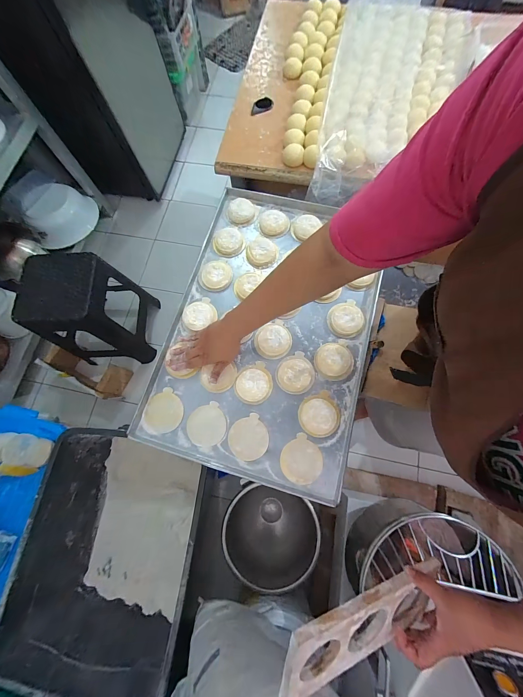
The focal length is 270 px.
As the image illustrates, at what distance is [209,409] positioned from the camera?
0.531 meters

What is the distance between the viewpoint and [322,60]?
781 mm

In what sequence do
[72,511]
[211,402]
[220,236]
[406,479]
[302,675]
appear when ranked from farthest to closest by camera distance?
[406,479] → [72,511] → [220,236] → [211,402] → [302,675]

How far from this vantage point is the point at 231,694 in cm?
48.7

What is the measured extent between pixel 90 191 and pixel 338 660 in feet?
6.579

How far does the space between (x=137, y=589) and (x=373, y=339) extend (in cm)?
129.3

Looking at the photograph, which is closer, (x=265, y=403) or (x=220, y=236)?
(x=265, y=403)

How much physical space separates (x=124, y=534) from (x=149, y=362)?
2.434 ft

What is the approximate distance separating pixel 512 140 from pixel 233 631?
955 mm

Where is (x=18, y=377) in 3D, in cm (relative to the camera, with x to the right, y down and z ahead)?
(-115.5, 13.7, 126.7)

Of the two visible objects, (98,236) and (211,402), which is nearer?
(211,402)

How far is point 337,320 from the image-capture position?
1.809 ft

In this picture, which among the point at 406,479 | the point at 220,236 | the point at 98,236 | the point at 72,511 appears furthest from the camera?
the point at 98,236

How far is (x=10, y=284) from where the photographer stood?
4.016 ft

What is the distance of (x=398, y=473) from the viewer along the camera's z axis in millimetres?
1154

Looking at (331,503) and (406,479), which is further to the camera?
(406,479)

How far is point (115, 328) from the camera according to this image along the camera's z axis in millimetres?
1096

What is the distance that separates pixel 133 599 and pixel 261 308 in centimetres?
128.3

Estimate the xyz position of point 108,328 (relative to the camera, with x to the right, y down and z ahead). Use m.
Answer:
(-0.622, -0.082, 1.083)

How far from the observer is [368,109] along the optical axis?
2.322 feet

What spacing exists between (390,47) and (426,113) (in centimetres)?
26.8

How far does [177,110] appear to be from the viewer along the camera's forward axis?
161.8 cm

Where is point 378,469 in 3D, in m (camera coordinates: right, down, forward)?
(0.513, 0.532, 1.167)
